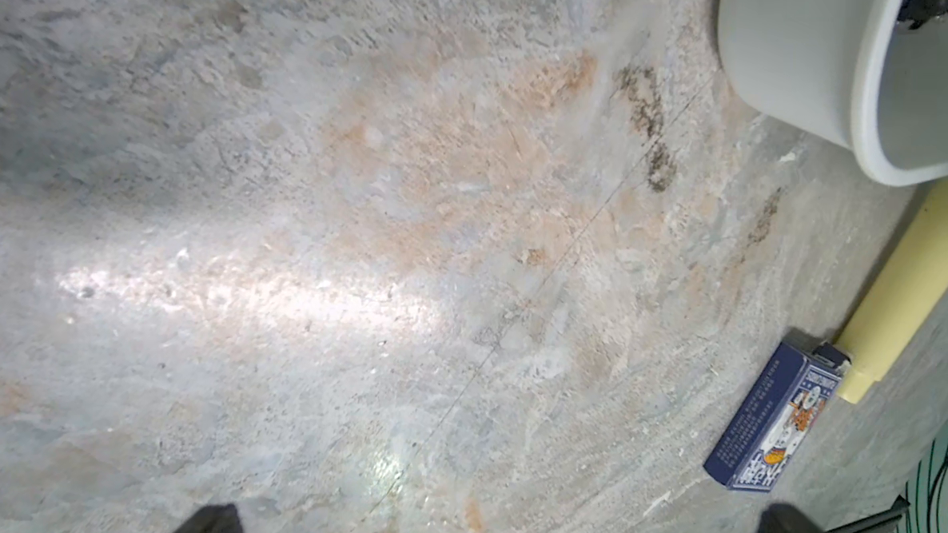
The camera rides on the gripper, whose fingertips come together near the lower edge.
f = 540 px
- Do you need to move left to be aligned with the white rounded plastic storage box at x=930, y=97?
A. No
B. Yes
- A.
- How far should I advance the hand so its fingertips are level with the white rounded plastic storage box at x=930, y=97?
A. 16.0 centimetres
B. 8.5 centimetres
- A.
